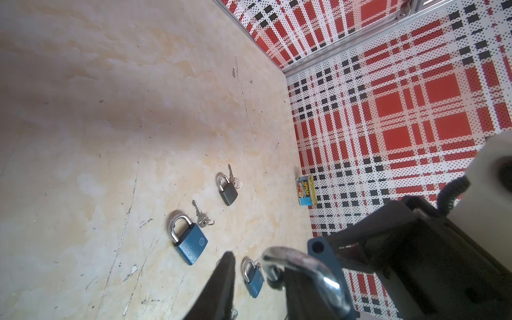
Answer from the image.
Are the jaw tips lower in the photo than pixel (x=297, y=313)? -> No
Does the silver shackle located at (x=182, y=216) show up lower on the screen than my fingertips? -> No
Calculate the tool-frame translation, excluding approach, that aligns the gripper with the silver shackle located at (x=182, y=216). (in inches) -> Left 4.0 in, down 3.4 in
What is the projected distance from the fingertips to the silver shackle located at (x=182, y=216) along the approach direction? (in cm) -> 12.3 cm
